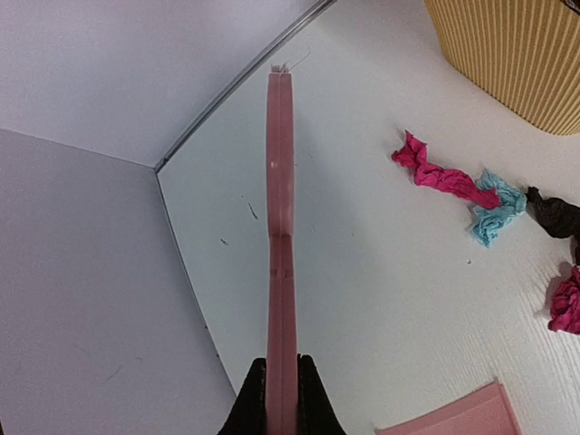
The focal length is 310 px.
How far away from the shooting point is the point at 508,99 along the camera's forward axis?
0.735 ft

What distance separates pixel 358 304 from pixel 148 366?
266 mm

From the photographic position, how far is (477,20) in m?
0.16

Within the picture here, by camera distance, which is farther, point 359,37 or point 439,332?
point 359,37

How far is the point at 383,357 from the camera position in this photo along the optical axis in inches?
11.11

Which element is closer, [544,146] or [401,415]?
[544,146]

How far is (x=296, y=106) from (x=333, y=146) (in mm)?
80

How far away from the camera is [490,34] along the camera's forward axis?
0.536 feet

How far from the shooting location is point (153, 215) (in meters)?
0.49

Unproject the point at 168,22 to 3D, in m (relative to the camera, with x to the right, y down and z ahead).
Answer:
(-0.154, -0.258, 0.345)

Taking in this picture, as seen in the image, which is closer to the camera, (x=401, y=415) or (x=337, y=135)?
(x=401, y=415)

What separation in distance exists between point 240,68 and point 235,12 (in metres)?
0.10

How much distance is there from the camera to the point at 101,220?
40.8cm

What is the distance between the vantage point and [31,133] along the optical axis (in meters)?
0.37

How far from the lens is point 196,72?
437 millimetres

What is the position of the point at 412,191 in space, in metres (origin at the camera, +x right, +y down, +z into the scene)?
(0.132, -0.021, 0.290)

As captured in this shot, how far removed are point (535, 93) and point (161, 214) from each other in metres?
0.54

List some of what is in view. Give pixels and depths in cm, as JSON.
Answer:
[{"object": "pink brush", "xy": [281, 227], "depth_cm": 11.4}]
